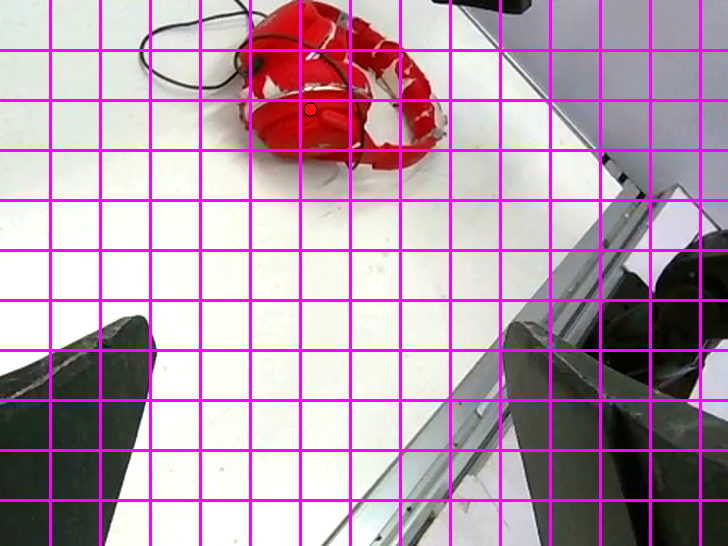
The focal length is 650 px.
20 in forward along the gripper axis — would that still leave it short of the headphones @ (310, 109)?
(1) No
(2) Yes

1

